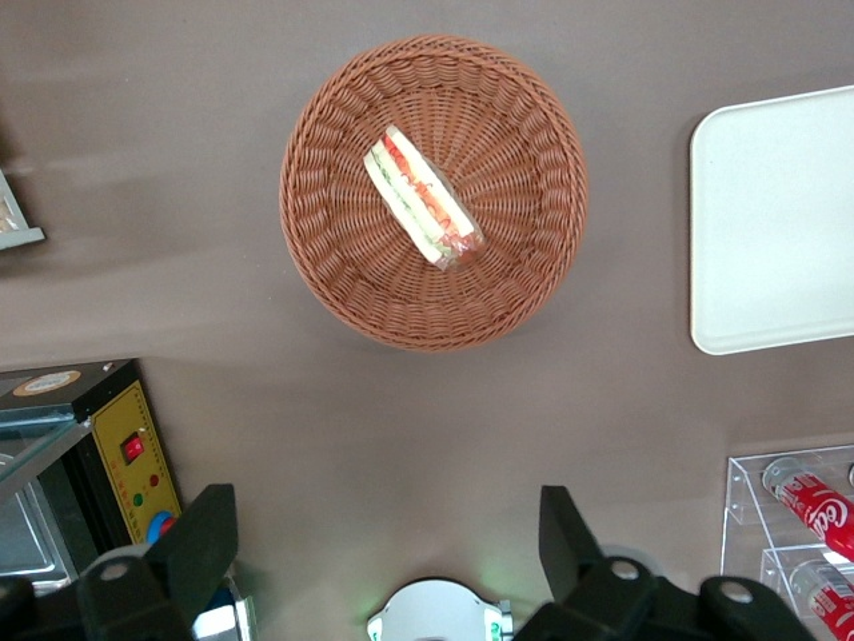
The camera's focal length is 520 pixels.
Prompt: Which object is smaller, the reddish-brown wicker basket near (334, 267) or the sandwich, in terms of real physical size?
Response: the sandwich

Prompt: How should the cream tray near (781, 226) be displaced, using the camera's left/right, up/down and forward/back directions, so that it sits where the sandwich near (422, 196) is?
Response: left: 38.3 centimetres, then up: 0.4 centimetres, then back: 10.4 centimetres

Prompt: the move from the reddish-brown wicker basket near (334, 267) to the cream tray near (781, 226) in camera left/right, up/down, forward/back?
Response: right: 47.6 centimetres, then up: 4.6 centimetres, then forward: 1.2 centimetres

